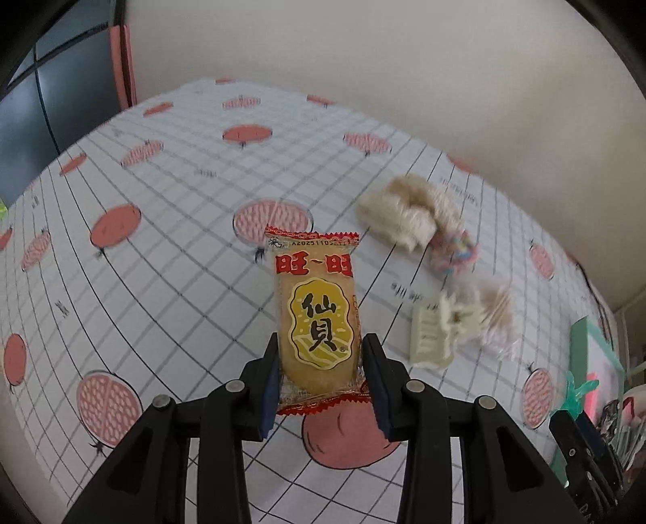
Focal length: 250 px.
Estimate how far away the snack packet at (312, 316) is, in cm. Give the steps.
Real size: about 3.6 cm
Endpoints: (277, 320), (357, 313)
Size in pixels = sqrt((357 - 277)^2 + (320 - 313)^2) = 80 px
Distance from the camera = focal length * real size / size in pixels = 250 * 3.6 / 80 = 11.2 cm
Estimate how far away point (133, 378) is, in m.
0.128
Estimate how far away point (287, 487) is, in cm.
11.1
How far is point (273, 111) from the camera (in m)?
0.345
